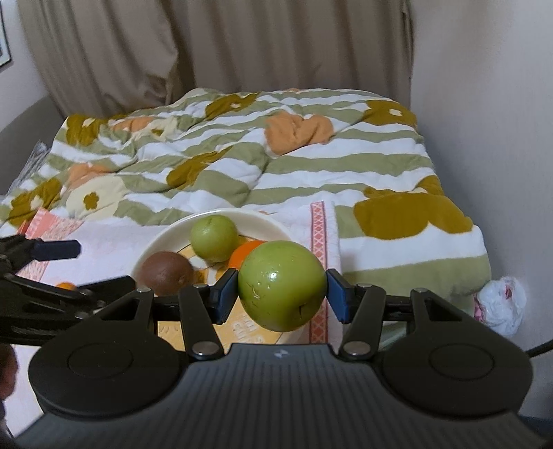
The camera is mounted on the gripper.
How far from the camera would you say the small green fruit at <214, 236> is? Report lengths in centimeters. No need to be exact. The small green fruit at <214, 236> appears at a camera distance of 26 cm.
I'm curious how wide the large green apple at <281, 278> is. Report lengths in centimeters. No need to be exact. In reality, the large green apple at <281, 278> is 5 cm wide.
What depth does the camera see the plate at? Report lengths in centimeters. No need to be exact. Relative to the camera, the plate sits at a depth of 29 cm.
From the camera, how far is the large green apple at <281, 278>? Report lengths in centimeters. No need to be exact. The large green apple at <281, 278> sits 12 cm from the camera.
